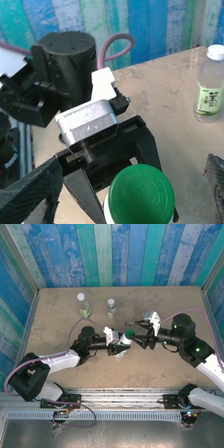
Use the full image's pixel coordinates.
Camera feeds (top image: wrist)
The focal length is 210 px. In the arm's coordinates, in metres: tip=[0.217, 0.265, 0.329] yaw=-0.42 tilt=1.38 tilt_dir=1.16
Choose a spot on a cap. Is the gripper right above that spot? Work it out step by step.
Cap: pixel (141, 194)
Spot straight below the gripper: (136, 200)
Gap right in the picture ≈ 0.003 m
Gap up in the picture ≈ 0.003 m
Picture right, in the arm's axes = (cos(yaw), sin(yaw)) = (cos(-0.42), sin(-0.42)) = (0.913, -0.408)
Picture up, in the arm's axes = (-sin(yaw), cos(yaw)) = (0.408, 0.913)
Move = gap right × picture right + gap up × picture up = 0.003 × (0.913, -0.408) + 0.003 × (0.408, 0.913) = (0.004, 0.002) m
Target = tip + move = (0.217, 0.265) + (0.004, 0.002) = (0.221, 0.267) m
Length of the move = √(0.004² + 0.002²) = 0.004 m
Lined up (within 0.02 m)? 0.004 < 0.02, so yes
